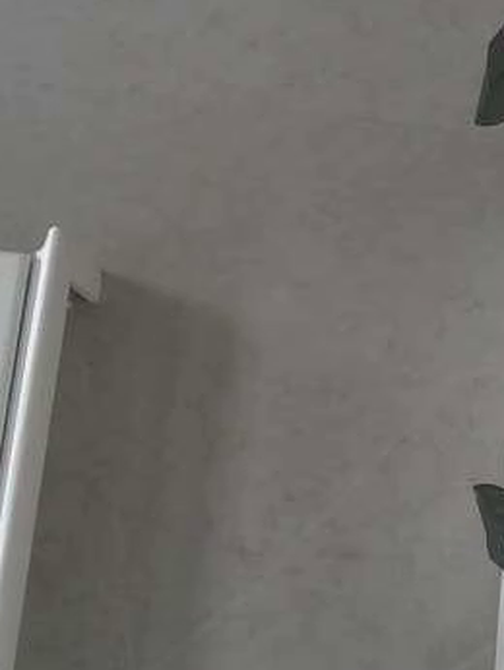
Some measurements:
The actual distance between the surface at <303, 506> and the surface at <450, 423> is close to 14.4 cm.
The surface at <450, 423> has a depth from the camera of 63.8 cm.
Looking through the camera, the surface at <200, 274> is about 66.3 cm away.
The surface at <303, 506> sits 63.1 cm from the camera.
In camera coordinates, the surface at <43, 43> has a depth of 69.9 cm.
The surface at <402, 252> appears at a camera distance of 66.1 cm.
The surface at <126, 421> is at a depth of 64.5 cm.
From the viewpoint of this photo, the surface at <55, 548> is 63.1 cm away.
